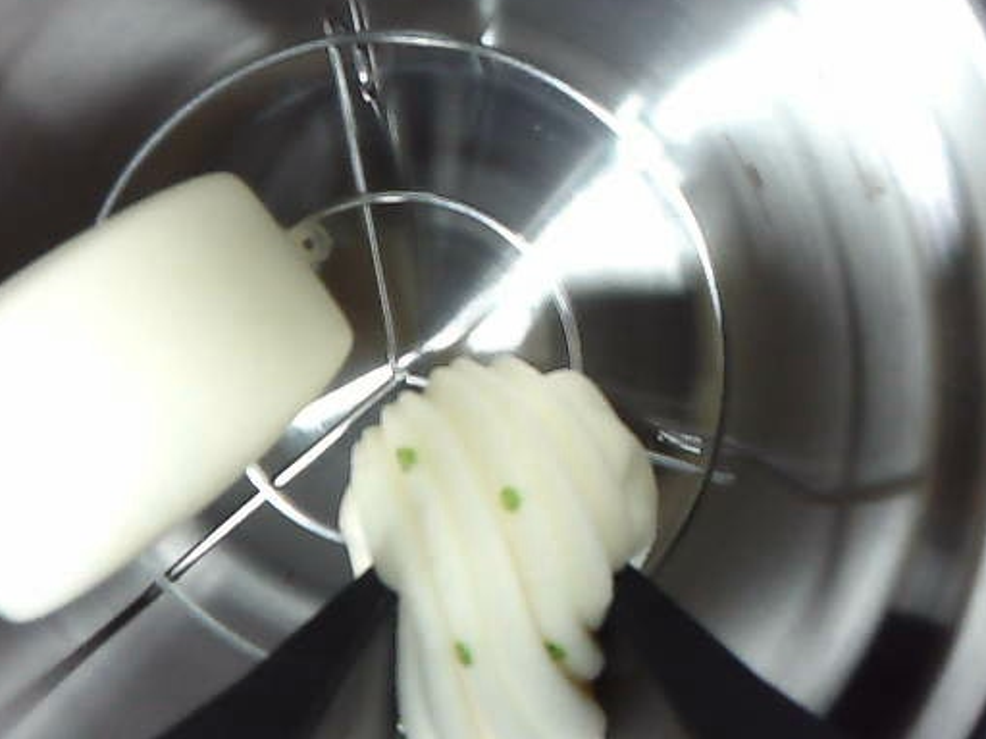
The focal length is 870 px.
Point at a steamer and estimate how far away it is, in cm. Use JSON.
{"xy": [867, 295], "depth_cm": 14.4}
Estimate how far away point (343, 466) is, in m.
0.187
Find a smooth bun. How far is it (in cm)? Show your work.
Pixel: (95, 410)
Endpoints: (15, 276), (194, 515)
Apparent span = sqrt((194 - 15)^2 + (515 - 276)^2) = 299 px
Physical span: about 3.5 cm
Distance from the camera = focal length * physical span / apparent span = 870 * 3.5 / 299 = 10.2 cm
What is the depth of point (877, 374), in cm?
14.3
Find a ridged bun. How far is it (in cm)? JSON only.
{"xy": [499, 562], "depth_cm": 10.7}
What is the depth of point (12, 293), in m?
0.099
